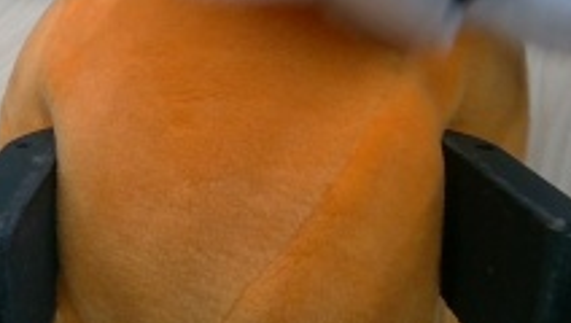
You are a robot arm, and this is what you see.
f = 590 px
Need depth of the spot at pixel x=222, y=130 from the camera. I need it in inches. 3 in.
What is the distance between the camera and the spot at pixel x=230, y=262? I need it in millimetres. 73 mm.
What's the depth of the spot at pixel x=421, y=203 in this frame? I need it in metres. 0.08 m.
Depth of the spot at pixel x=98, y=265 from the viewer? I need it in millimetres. 76 mm.
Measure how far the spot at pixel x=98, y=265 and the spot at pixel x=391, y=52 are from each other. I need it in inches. 2 in.
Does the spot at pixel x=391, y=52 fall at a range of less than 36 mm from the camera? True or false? False.
